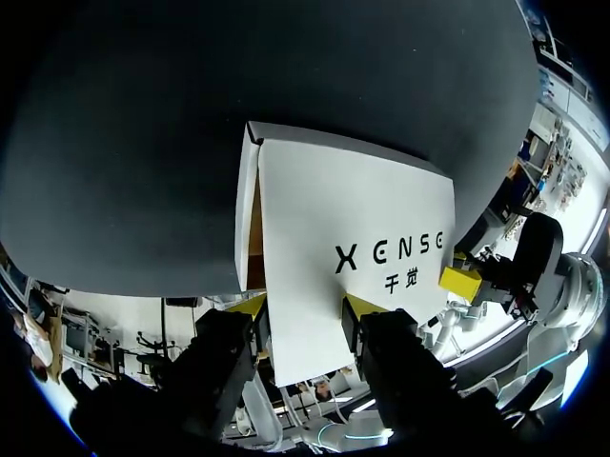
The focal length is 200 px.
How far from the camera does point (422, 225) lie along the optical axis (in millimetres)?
154

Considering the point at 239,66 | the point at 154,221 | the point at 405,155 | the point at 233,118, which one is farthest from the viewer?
the point at 405,155

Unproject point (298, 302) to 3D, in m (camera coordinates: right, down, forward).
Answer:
(-0.004, 0.044, 0.106)

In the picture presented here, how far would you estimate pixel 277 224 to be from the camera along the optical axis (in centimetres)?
9.5

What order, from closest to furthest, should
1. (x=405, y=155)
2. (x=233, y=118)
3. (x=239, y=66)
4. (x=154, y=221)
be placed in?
1. (x=239, y=66)
2. (x=233, y=118)
3. (x=154, y=221)
4. (x=405, y=155)

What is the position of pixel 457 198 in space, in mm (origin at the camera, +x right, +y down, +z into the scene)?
(283, -47, 298)

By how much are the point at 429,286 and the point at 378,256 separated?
4.20 inches

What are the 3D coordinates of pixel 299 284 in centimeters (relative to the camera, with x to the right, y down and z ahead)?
(-0.4, 3.3, 10.5)

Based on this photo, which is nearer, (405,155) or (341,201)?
(341,201)

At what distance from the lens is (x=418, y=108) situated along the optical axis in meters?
0.143

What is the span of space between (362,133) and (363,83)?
4.3cm

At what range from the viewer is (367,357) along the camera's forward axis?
0.218 ft

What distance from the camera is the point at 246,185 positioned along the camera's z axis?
9.8cm

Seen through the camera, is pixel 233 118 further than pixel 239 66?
Yes

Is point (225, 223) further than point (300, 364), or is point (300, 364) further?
point (225, 223)

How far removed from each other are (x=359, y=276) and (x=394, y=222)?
46 mm

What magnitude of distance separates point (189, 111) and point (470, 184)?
426 millimetres

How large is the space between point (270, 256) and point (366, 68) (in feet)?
0.463

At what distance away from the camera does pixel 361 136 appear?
0.151 meters

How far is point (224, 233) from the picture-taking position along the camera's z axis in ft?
0.565

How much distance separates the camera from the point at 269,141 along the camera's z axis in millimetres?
88

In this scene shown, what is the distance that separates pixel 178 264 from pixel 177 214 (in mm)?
69

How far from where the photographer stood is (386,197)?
126 millimetres
